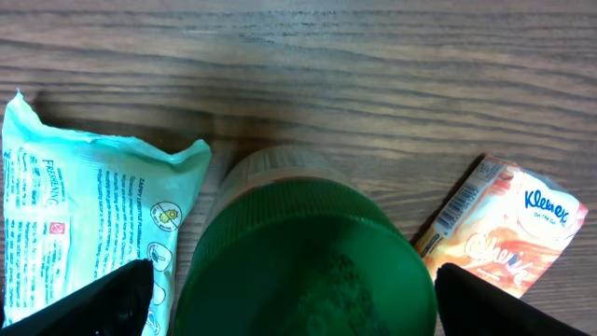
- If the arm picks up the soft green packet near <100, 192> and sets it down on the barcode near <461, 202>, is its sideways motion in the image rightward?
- Yes.
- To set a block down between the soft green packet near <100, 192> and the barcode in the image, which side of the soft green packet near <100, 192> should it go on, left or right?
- Right.
